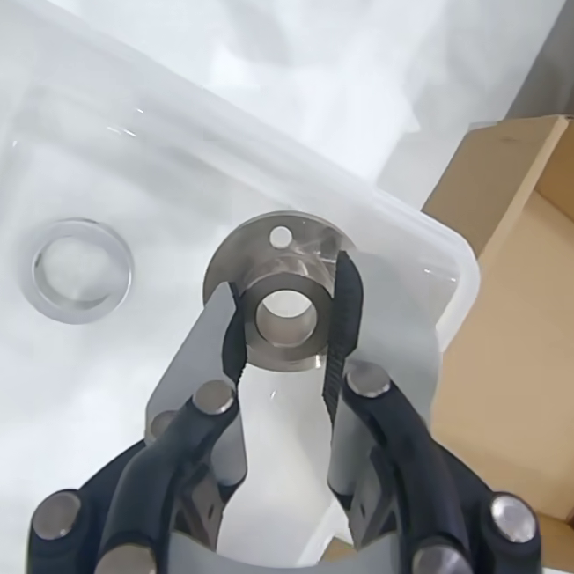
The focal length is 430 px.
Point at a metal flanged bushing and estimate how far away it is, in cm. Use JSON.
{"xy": [278, 259], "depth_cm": 12.2}
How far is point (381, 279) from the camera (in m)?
0.110
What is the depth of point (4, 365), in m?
0.217
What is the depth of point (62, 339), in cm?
22.2
